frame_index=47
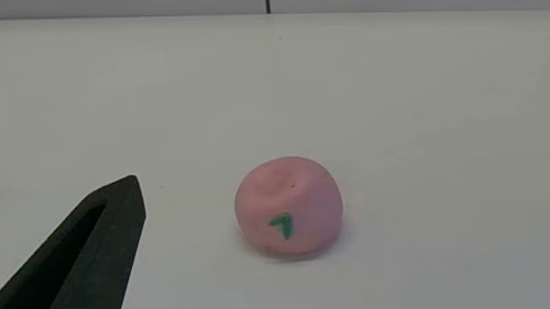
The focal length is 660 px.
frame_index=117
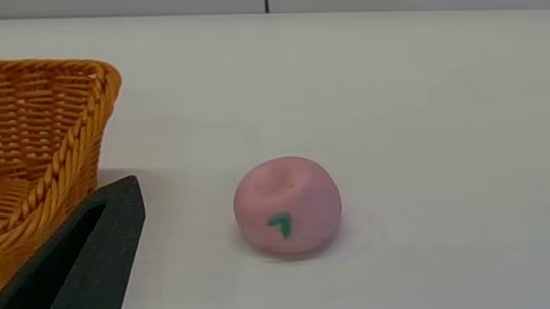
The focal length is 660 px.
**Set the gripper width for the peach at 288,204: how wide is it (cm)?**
roughly 5.9 centimetres

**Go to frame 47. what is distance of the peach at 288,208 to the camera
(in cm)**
roughly 35.0 centimetres

